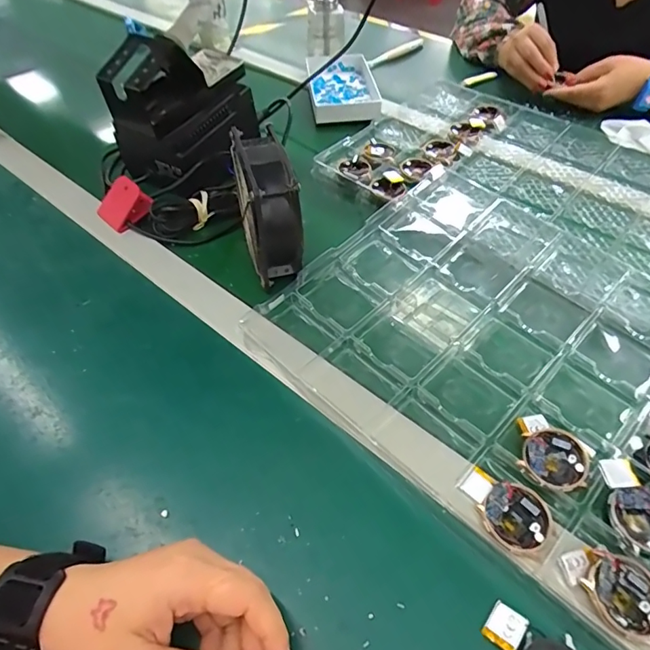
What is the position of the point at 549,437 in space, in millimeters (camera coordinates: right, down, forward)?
(168, 85, 353)

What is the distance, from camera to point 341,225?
1.952ft

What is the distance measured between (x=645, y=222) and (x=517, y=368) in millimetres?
273

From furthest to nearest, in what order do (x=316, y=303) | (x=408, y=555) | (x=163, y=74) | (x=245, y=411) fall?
(x=163, y=74) > (x=316, y=303) > (x=245, y=411) > (x=408, y=555)

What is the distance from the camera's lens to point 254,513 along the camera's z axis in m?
0.329

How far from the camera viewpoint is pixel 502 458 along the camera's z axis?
0.348m

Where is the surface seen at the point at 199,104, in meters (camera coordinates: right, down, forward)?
(-0.150, -0.263, 0.561)

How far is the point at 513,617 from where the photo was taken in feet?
0.924

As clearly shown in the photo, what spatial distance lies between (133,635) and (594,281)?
1.581 feet

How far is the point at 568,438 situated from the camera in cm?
35.0

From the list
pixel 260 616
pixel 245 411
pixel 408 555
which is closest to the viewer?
pixel 260 616

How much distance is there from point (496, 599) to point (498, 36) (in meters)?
0.835

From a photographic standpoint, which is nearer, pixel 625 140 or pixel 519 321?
pixel 519 321

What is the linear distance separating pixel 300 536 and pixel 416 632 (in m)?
0.090

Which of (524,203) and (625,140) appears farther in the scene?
(625,140)

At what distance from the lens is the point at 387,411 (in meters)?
0.374

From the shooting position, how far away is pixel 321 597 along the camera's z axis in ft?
0.969

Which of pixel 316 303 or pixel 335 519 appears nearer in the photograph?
pixel 335 519

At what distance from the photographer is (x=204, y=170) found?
0.550 metres

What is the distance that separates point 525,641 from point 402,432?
0.481 ft

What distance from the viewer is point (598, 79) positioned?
0.676m

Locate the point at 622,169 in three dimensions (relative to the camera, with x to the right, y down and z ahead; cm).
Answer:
(37.2, -19.4, 58.8)

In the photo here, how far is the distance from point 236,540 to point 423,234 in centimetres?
35.4
